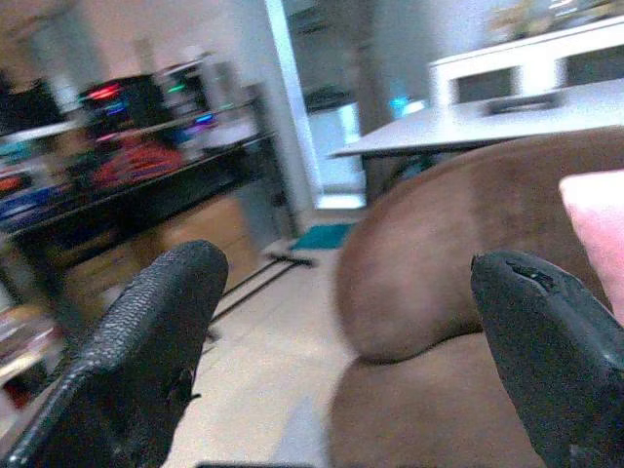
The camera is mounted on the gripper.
- Where in the image can you see a sofa?
= (448, 264)
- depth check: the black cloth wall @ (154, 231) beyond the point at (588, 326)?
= no black cloth wall visible
- I'd like the distance from the camera to the point at (541, 286). Answer in centimeters.
= 7.5
- Camera distance of the point at (169, 446) in centimeters?
= 7.3
